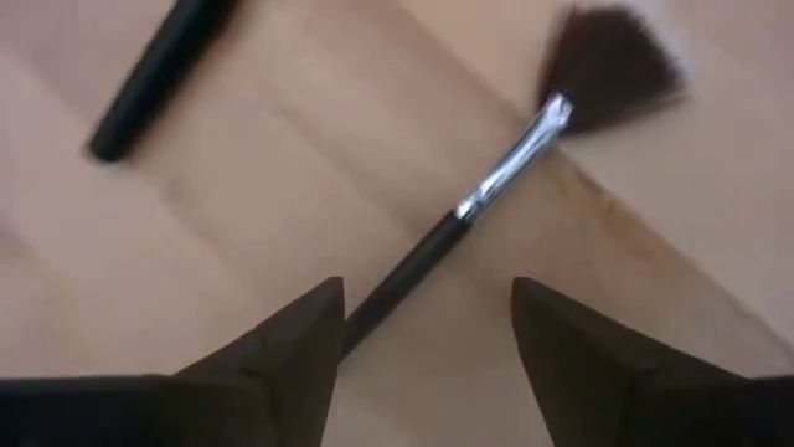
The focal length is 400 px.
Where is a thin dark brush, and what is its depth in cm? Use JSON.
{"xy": [611, 68], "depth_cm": 10.8}
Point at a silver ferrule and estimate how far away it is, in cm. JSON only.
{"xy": [550, 124], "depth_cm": 10.8}
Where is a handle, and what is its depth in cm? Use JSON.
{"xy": [171, 45], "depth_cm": 12.1}
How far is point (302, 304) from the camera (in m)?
0.085
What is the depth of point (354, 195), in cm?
12.0
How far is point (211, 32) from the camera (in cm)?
12.6
